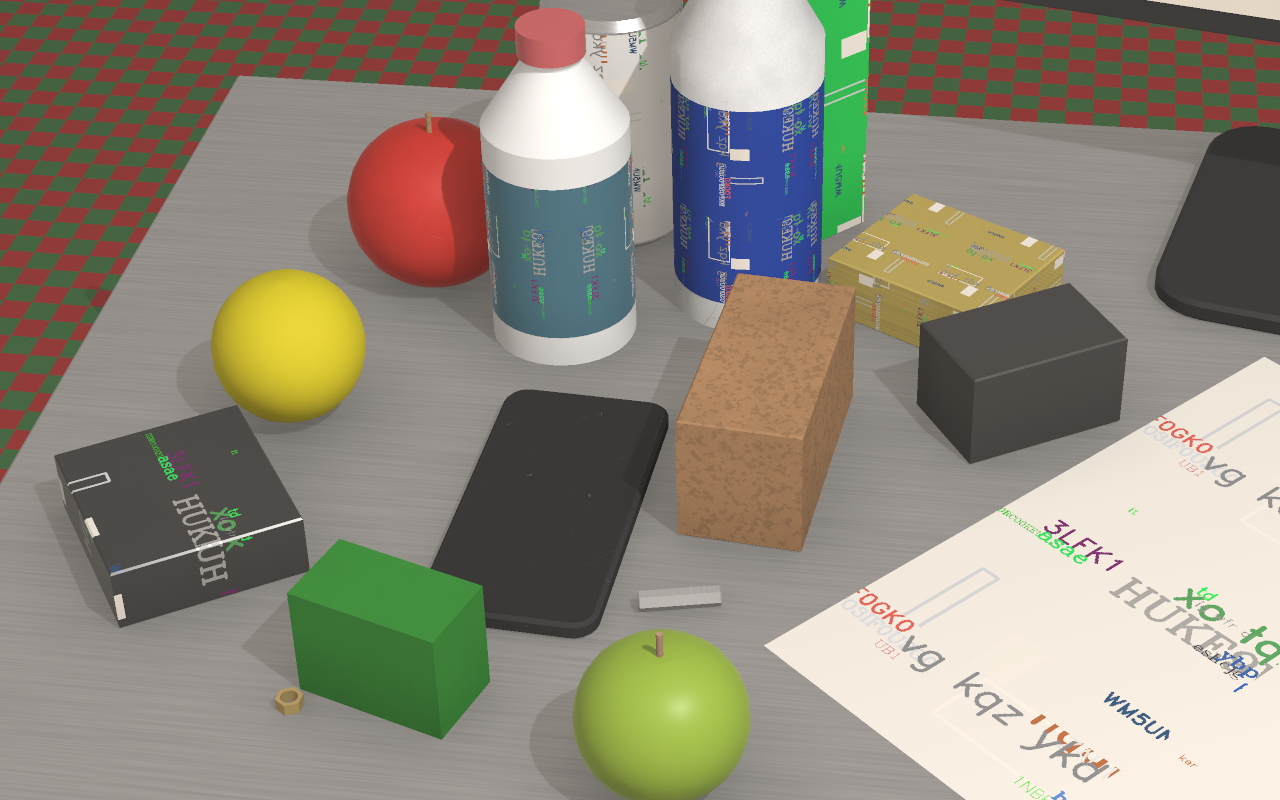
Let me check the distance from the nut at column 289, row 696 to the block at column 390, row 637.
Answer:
About 62 millimetres.
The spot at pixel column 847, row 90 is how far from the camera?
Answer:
About 1208 millimetres.
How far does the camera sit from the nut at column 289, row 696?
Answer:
About 993 millimetres.
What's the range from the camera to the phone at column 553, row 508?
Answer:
About 1072 millimetres.
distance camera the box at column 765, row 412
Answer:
About 1038 millimetres.
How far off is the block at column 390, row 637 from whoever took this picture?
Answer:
About 956 millimetres.
